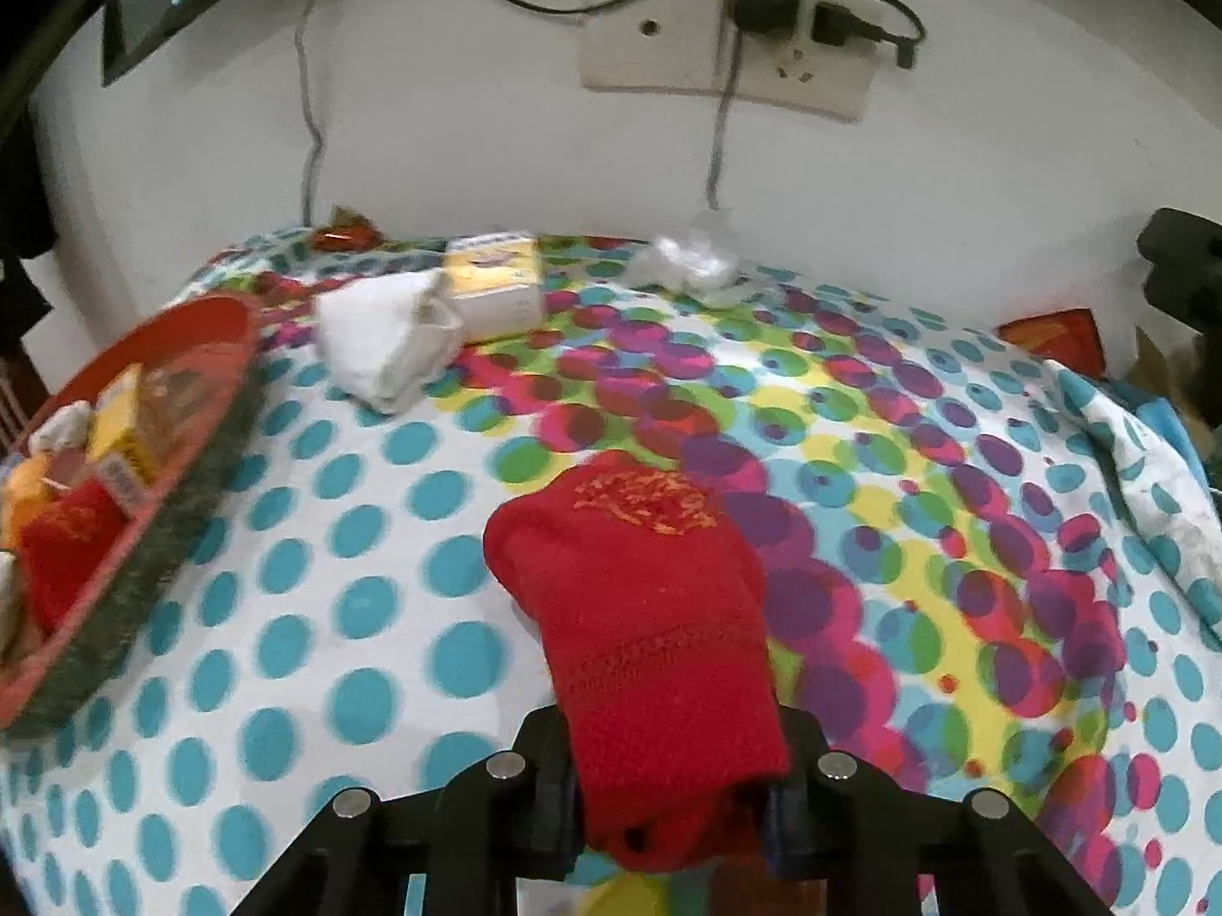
Point to a white sock, then give the depth in cm. (390, 347), 19.3 cm
Where in the image do you see a red sock, and how far from the camera (in cm)? (647, 629), 9.0 cm
